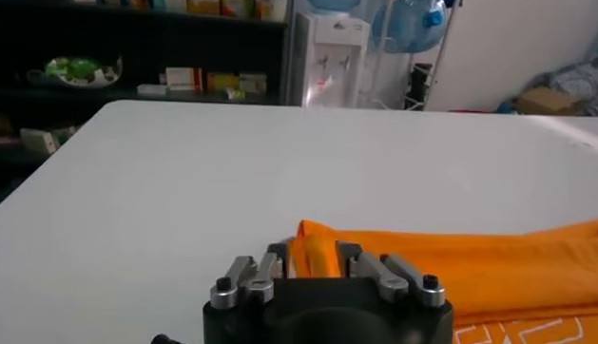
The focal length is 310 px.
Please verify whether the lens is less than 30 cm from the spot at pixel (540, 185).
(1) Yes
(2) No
(2)
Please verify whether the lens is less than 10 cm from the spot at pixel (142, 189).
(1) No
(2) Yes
(1)
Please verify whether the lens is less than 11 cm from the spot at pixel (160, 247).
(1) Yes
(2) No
(2)
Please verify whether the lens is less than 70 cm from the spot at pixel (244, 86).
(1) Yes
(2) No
(2)
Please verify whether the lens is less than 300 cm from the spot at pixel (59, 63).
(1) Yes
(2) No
(1)
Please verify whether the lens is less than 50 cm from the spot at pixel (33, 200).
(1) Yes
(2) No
(1)
